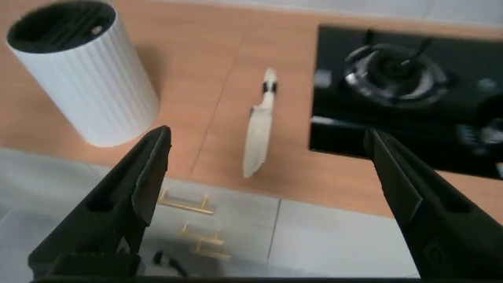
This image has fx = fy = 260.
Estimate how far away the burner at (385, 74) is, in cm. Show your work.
True size ≈ 21.5 cm
Edges: (345, 69), (446, 82)
Apparent size = √((446 - 345)² + (82 - 69)²) = 102 px
Distance from the camera = focal length × true size / apparent size = 260 × 21.5 / 102 = 54.8 cm
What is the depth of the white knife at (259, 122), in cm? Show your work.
True size ≈ 4.3 cm
Edges: (249, 121), (271, 125)
Apparent size = √((271 - 249)² + (125 - 121)²) = 22 px
Distance from the camera = focal length × true size / apparent size = 260 × 4.3 / 22 = 50.8 cm
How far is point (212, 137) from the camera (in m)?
0.48
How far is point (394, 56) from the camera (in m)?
0.57
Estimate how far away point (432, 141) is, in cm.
47.2
